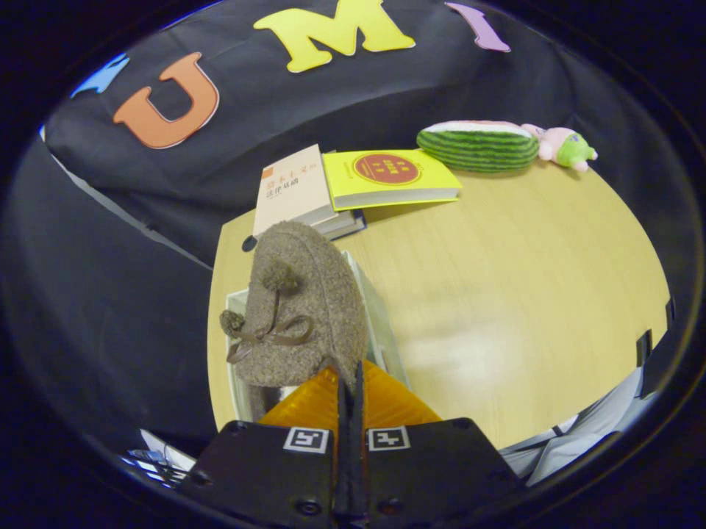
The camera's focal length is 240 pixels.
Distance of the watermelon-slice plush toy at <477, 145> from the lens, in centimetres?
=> I'd estimate 38.2 cm.
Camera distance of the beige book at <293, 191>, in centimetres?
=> Approximately 44.2 cm.
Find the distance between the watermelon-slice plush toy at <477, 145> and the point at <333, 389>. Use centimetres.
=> Approximately 52.7 cm.
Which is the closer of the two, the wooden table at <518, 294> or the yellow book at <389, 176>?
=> The wooden table is closer.
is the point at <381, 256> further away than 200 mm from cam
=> Yes.
